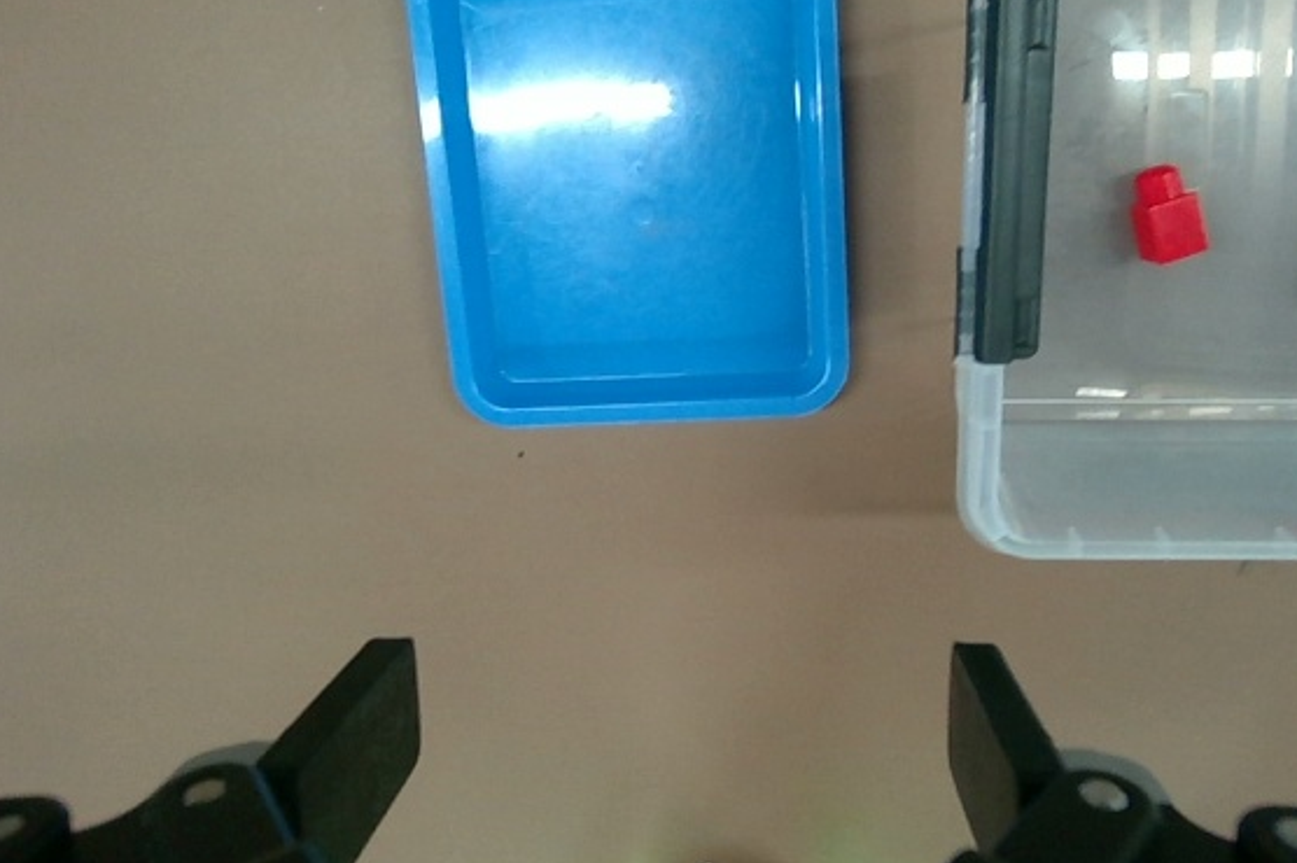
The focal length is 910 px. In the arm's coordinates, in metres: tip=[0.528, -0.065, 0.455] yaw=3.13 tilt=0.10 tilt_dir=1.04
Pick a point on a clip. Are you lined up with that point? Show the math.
Clip: pixel (1006, 171)
Going straight down, the gripper lands at: (758, 328)
Gap right in the picture ≈ 0.122 m
Gap up in the picture ≈ 0.098 m
Picture right, in the arm's axes = (cos(yaw), sin(yaw)) = (cos(3.13), sin(3.13)) = (-1.000, 0.012)
Picture up, in the arm's axes = (-sin(yaw), cos(yaw)) = (-0.012, -1.000)
Move = gap right · picture right + gap up · picture up = 0.122 · (-1.000, 0.012) + 0.098 · (-0.012, -1.000) = (-0.123, -0.097) m
Target = tip + move = (0.528, -0.065) + (-0.123, -0.097) = (0.405, -0.162) m
Length of the move = √((-0.123)² + (-0.097)²) = 0.157 m
Lined up (within 0.02 m)? 0.157 ≥ 0.02, so no
